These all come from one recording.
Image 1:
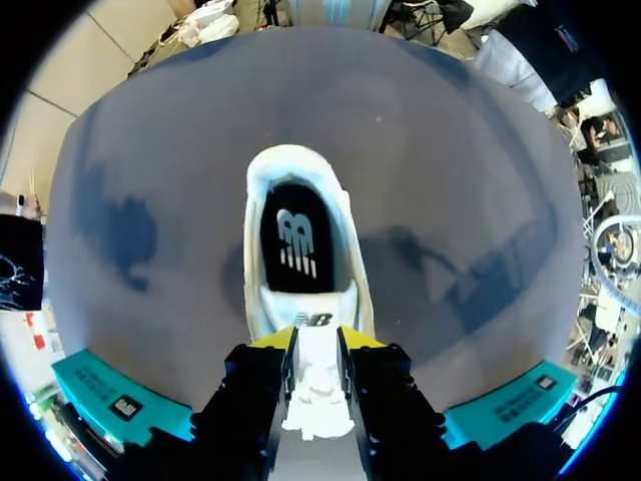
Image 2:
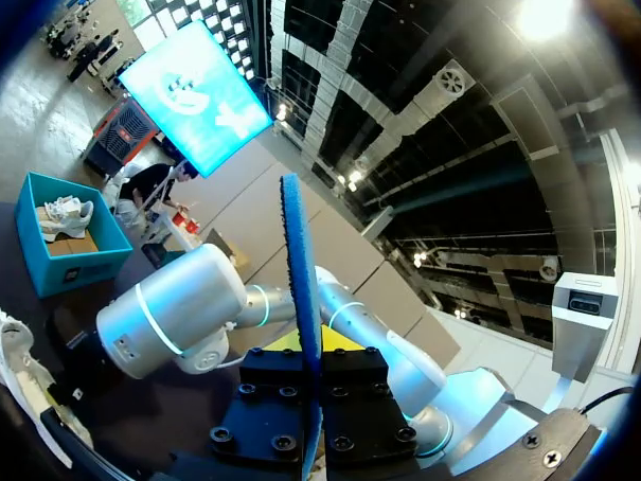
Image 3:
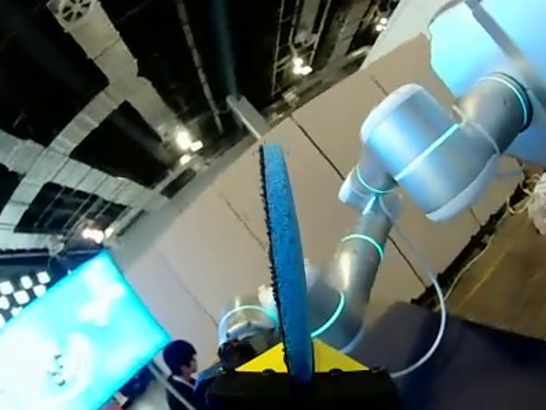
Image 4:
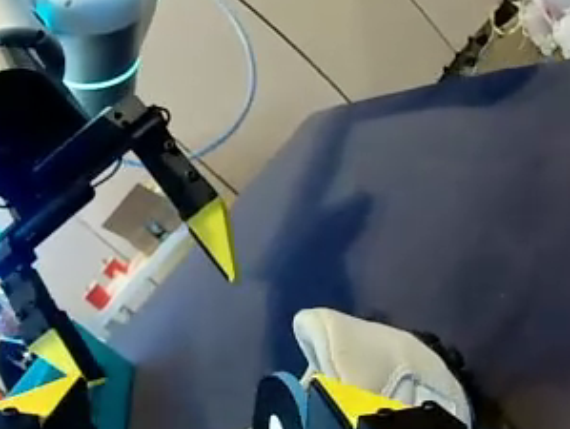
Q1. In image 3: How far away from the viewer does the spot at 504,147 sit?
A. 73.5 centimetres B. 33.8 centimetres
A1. B

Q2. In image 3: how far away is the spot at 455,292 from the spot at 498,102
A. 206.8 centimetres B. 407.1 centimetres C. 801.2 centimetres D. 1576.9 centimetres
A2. A

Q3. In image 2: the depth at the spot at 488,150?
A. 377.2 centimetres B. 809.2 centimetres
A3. A

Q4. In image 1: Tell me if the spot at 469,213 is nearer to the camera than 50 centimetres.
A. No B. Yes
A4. B

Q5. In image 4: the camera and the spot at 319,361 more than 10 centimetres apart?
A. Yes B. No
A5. A

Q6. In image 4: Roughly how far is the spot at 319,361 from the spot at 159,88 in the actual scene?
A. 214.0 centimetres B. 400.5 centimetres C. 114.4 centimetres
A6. A

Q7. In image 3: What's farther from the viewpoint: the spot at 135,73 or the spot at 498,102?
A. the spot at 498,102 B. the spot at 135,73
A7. B

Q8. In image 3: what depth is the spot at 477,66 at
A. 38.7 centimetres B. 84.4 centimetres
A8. A

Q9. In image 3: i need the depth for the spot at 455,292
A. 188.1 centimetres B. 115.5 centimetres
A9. A

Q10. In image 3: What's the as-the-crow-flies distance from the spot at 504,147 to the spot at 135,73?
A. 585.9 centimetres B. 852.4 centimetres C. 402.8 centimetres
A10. A

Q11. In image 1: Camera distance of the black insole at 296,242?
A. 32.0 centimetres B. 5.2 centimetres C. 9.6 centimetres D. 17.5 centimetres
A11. D

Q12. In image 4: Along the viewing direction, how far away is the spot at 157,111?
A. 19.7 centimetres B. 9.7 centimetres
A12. A

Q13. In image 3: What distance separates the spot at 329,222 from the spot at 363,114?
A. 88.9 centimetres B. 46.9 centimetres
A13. A

